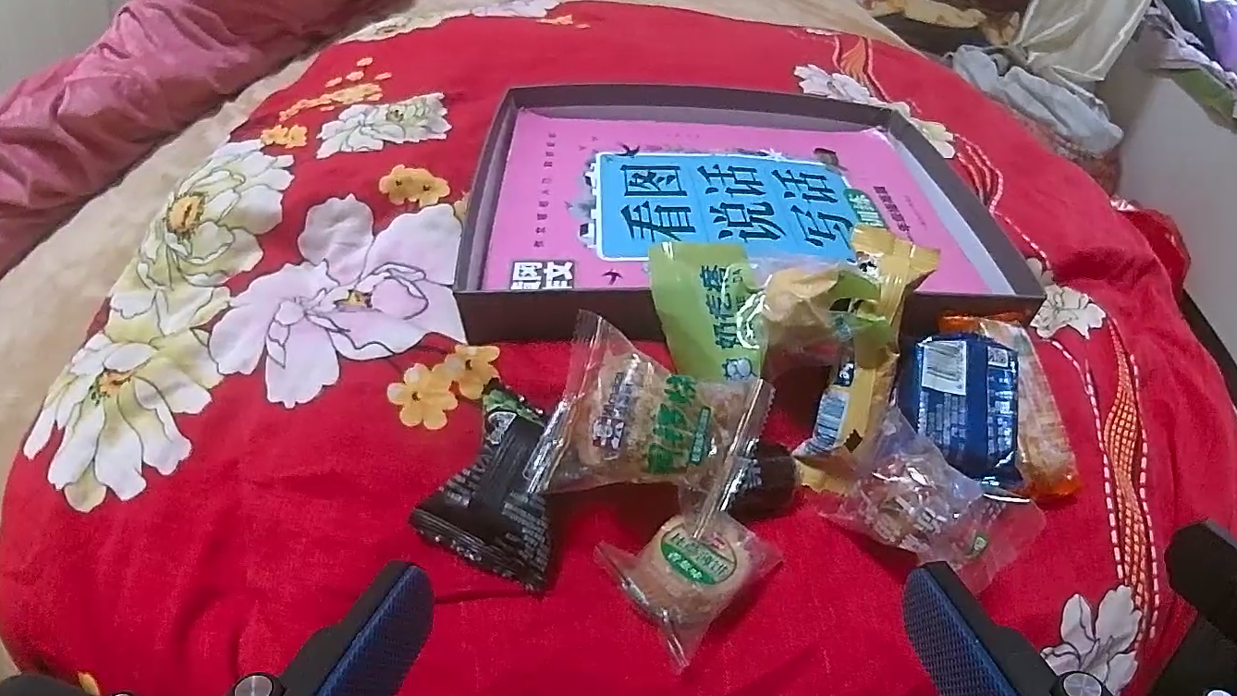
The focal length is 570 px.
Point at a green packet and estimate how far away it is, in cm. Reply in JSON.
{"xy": [703, 288], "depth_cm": 22.6}
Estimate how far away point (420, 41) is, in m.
0.477
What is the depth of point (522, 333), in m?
0.232
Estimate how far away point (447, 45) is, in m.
0.465
